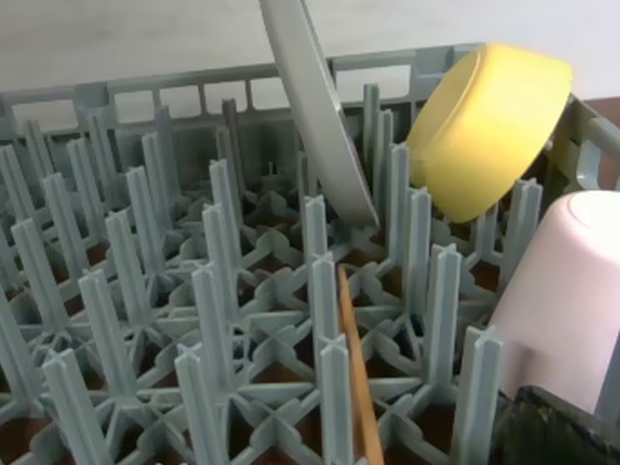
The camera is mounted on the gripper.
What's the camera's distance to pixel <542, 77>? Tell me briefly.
Roughly 353 mm from the viewpoint.
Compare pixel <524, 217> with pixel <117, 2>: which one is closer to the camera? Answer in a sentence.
Pixel <524, 217> sits closer.
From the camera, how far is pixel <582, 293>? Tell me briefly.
246 mm from the camera.
